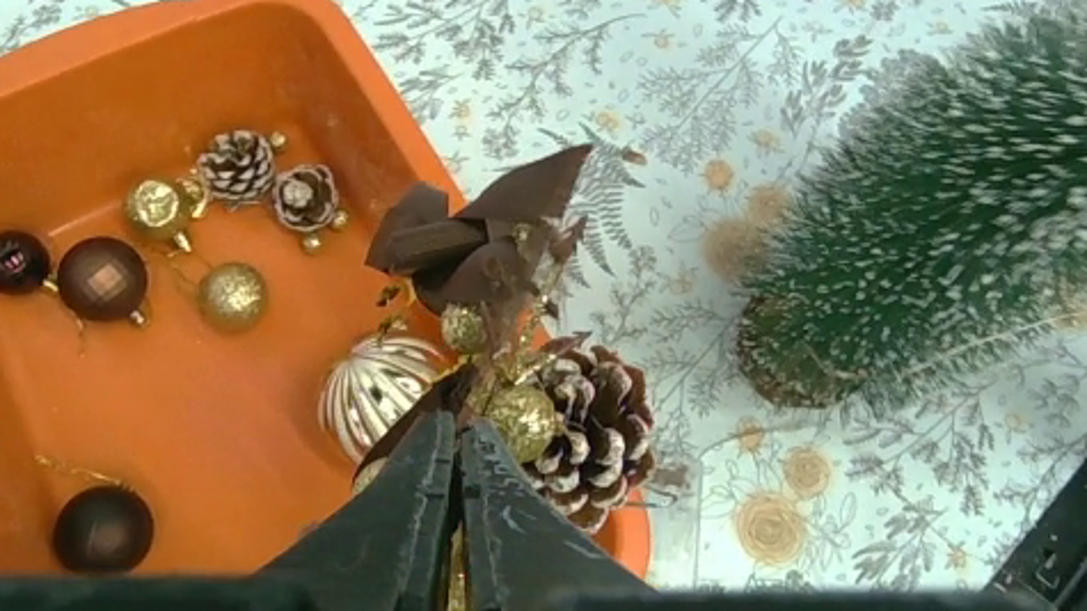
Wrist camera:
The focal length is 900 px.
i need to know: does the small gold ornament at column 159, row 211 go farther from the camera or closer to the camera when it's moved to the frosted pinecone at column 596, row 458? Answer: closer
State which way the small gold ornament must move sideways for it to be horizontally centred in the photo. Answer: right
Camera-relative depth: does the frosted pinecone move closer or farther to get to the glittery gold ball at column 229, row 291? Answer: farther
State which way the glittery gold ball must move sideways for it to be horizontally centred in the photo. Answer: right
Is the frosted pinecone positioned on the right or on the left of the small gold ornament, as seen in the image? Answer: right
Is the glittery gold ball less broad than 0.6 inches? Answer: no
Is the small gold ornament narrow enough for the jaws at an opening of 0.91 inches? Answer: no
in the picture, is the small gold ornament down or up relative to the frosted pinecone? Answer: up
